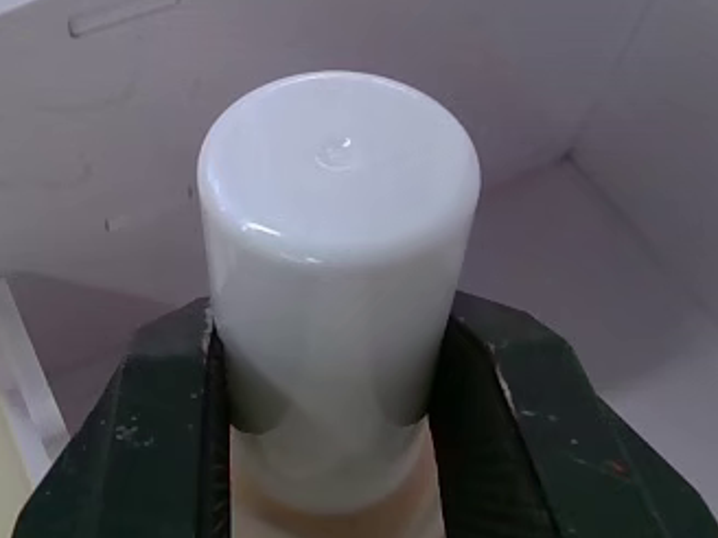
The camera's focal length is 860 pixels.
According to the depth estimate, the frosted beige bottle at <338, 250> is 7.2 cm from the camera.
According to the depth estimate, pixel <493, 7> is 17.5 cm from the camera.
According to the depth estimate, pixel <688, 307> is 24.1 cm from the camera.
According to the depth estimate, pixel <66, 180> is 14.4 cm from the camera.
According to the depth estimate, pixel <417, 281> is 7.7 cm from the camera.
